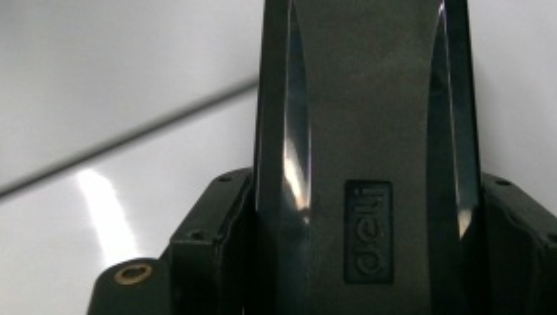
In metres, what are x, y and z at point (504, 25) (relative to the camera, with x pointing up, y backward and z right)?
(0.044, -0.131, 0.075)

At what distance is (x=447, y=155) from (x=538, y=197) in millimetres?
59

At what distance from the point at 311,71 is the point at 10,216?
0.097 m

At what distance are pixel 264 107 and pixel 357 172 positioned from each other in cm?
2.2

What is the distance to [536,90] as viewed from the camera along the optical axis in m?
0.124

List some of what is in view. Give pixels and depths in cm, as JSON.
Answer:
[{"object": "glossy black rectangular box", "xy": [367, 176], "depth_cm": 7.6}]

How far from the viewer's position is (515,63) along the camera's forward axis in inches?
5.00

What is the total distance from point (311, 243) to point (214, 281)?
0.019 metres

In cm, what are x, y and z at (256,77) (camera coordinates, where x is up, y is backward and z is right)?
(2.5, -13.2, -0.6)

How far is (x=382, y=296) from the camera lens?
7.0 centimetres

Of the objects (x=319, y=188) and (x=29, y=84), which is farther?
(x=29, y=84)

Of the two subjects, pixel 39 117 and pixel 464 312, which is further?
pixel 39 117

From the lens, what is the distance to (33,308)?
0.377 feet

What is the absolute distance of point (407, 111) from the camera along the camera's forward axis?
0.258 feet

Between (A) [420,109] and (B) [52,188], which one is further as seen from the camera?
(B) [52,188]

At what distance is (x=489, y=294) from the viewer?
0.070 m

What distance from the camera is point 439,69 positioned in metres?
0.081

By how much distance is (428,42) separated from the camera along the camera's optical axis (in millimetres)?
83
